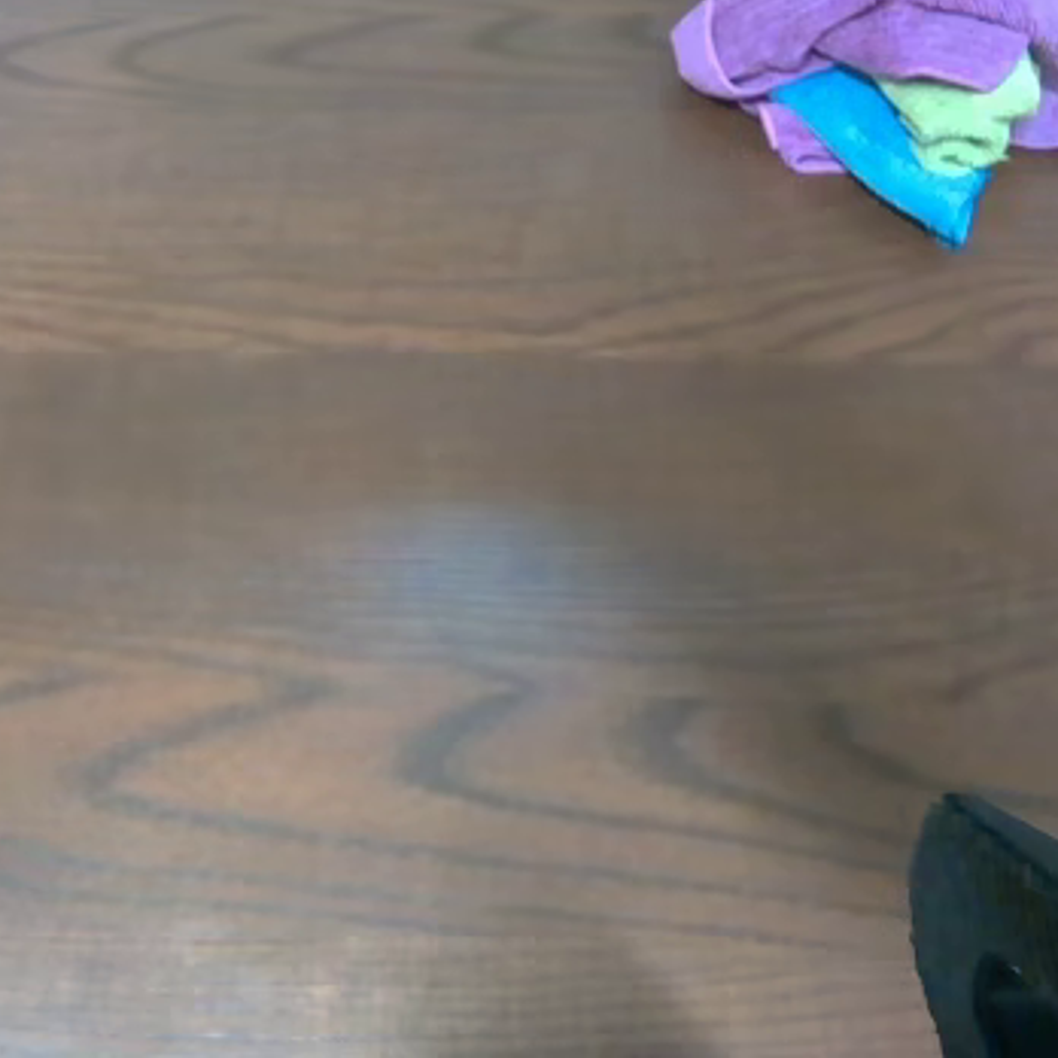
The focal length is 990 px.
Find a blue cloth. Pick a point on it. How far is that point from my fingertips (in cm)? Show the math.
Where the fingertips would meet: pixel (426, 868), depth: about 9.5 cm
Blue cloth: pixel (846, 110), depth: about 54.1 cm
Forward = object depth - fingertip depth = 54.1 - 9.5 = 44.6 cm
Right of the fingertips: about 23.1 cm
Down from the fingertips: about -25.3 cm
Straight-line distance = sqrt(forward^2 + right^2 + down^2) = sqrt(44.6^2 + 23.1^2 + (-25.3)^2) = 56.2 cm
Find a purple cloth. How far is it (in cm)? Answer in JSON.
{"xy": [940, 22], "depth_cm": 50.1}
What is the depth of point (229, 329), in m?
0.53
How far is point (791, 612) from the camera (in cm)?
43.4
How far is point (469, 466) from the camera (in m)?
0.48
